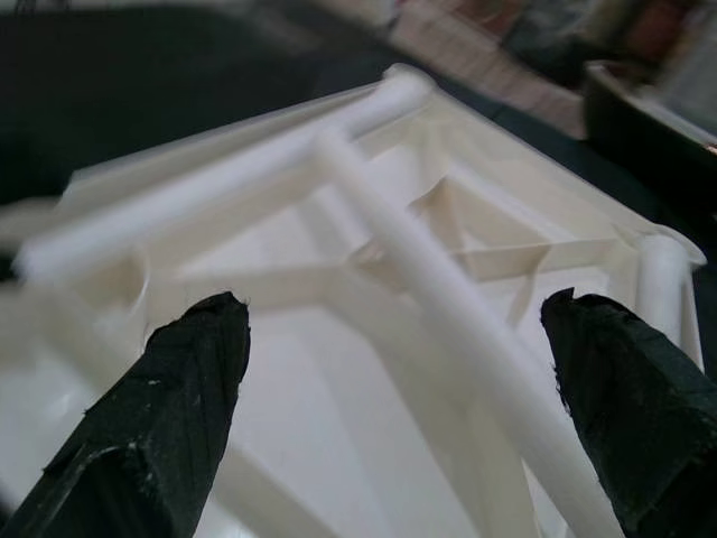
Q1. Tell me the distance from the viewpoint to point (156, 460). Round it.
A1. 0.06 m

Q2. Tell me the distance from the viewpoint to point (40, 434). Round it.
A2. 0.14 m

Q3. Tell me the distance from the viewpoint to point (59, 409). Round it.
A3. 0.14 m

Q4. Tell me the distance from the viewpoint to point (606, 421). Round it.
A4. 0.08 m

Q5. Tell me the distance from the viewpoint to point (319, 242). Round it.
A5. 0.25 m

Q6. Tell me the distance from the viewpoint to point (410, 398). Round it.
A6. 0.20 m

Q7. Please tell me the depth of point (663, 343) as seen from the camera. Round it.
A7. 0.07 m

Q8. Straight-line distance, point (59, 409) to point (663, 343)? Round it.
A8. 0.16 m

